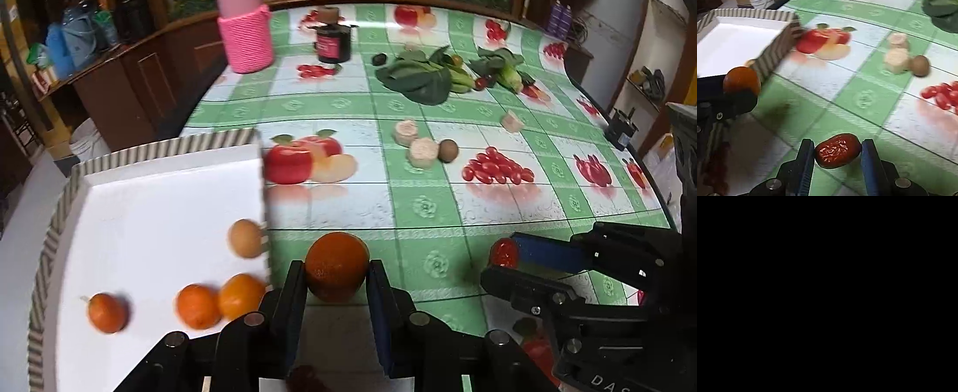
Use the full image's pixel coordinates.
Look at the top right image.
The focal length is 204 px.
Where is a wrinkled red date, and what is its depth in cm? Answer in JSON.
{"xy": [837, 150], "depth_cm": 11.6}
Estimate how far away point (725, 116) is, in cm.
12.6
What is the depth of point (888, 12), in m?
0.299
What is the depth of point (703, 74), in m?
0.273
